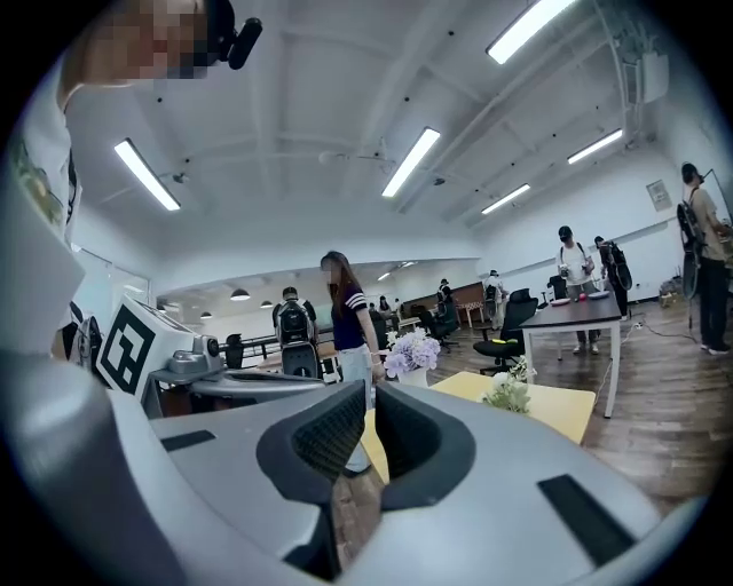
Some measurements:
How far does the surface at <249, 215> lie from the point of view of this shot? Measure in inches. Approximately 116.2 in
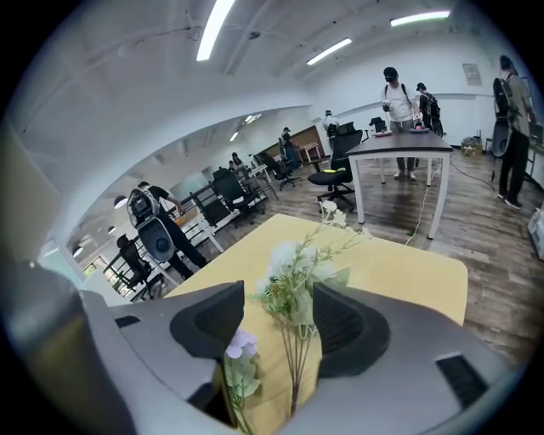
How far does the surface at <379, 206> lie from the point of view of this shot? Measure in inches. Approximately 54.2 in
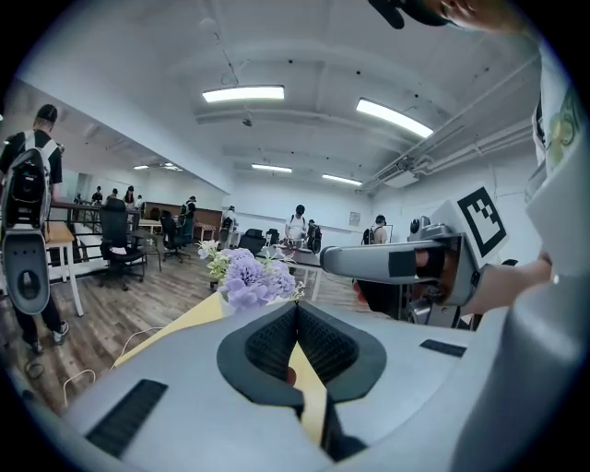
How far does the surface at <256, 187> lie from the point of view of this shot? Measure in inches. Approximately 231.7 in
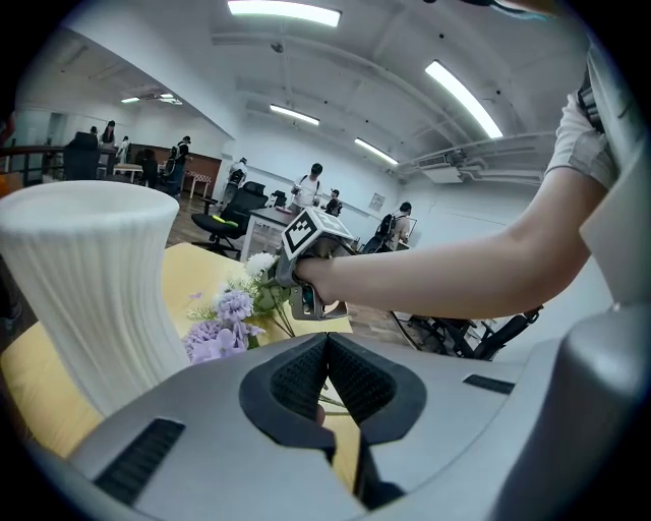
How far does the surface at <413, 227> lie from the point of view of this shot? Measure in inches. Approximately 168.7 in
